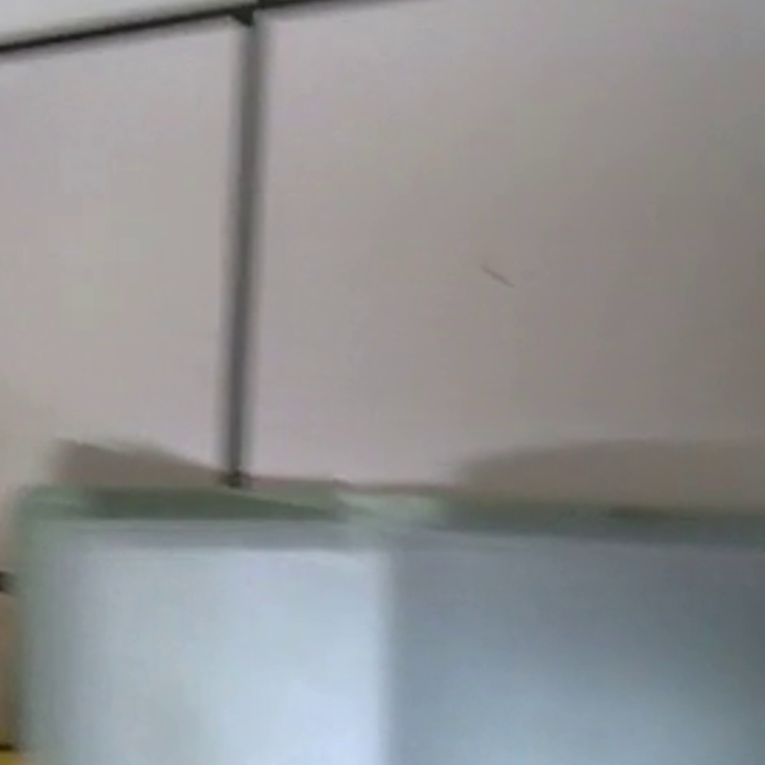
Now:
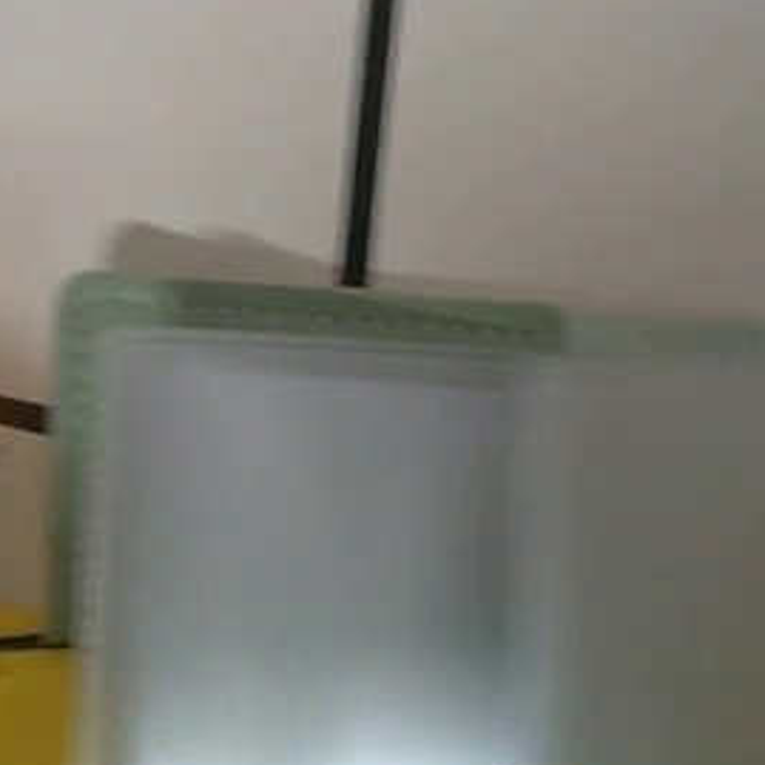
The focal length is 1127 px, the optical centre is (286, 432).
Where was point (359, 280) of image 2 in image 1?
[236, 481]
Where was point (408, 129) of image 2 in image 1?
[262, 379]
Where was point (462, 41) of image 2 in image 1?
[291, 323]
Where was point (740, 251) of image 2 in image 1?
[463, 451]
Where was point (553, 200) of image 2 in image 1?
[352, 422]
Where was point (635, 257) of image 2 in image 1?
[403, 457]
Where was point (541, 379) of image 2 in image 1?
[353, 540]
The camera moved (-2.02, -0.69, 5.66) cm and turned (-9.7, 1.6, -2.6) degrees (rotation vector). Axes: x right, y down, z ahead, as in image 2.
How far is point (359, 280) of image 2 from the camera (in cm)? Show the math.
Match in image 1: (236, 481)
Lens distortion: small
With the camera's turn undone = (236, 481) rotated by (9.7, -1.6, 2.6) degrees = (206, 286)
Disparity in x = 206 - 359 = -153 px
Pixels from centre = 206 - 286 = -80 px
Depth = (focal length * move right - pixels from centre * move ahead) / disparity = (1127 * (-2.02) - (-80) * 5.66) / (-153) = (-2276.54 - (-452.8)) / (-153) = -1823.74 / (-153) = 11.9 cm
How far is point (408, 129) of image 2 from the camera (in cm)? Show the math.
Match in image 1: (262, 379)
Lens distortion: small
With the camera's turn undone = (262, 379) rotated by (9.7, -1.6, 2.6) degrees = (236, 182)
Disparity in x = 236 - 408 = -172 px
Pixels from centre = 236 - 286 = -50 px
Depth = (focal length * move right - pixels from centre * move ahead) / disparity = (1127 * (-2.02) - (-50) * 5.66) / (-172) = (-2276.54 - (-283)) / (-172) = -1993.54 / (-172) = 11.6 cm
